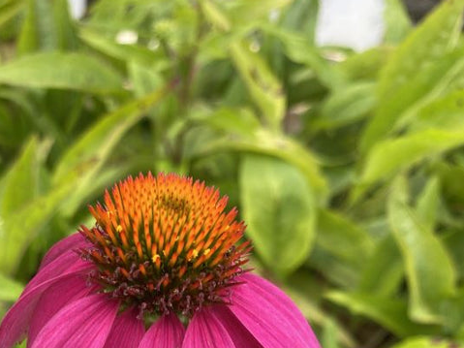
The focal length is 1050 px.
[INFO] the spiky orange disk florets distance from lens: 0.21 m
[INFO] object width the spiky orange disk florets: 0.03 m
